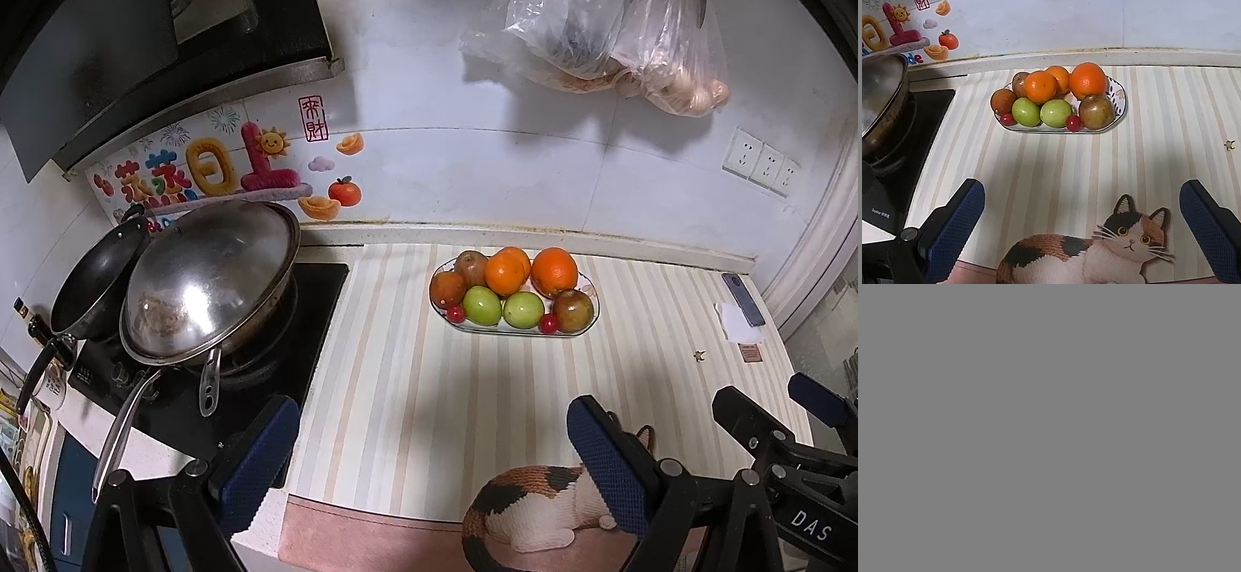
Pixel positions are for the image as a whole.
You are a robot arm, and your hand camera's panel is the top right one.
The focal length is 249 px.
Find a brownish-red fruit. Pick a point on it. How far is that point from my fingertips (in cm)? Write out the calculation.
Where the fingertips would meet: at (1083, 180), depth ≈ 12.9 cm
Brownish-red fruit: at (1096, 112), depth ≈ 43.5 cm
Ahead = object depth - fingertip depth = 43.5 - 12.9 = 30.6 cm
Right of the fingertips ≈ 2.5 cm
Down from the fingertips ≈ -3.5 cm
Total distance = sqrt(ahead^2 + right^2 + down^2) = sqrt(30.6^2 + 2.5^2 + (-3.5)^2) = 30.9 cm
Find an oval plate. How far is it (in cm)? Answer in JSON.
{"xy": [1120, 102], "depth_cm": 49.7}
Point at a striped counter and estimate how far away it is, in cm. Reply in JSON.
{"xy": [1163, 160], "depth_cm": 43.0}
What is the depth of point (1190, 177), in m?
0.401
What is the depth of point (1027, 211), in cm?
39.3
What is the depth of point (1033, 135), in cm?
49.4
